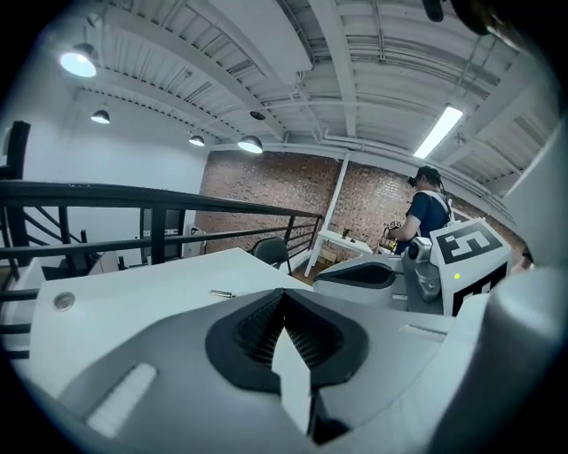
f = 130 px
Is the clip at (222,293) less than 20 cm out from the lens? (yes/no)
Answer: No
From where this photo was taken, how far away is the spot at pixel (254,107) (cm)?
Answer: Depth: 225.4 cm.
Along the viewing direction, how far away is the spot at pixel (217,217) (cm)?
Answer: Looks like 492.7 cm.
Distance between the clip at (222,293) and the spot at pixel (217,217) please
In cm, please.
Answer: approx 519.2 cm
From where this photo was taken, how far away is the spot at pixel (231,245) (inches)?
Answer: Depth: 182.4 in.
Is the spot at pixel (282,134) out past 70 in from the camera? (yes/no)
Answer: Yes
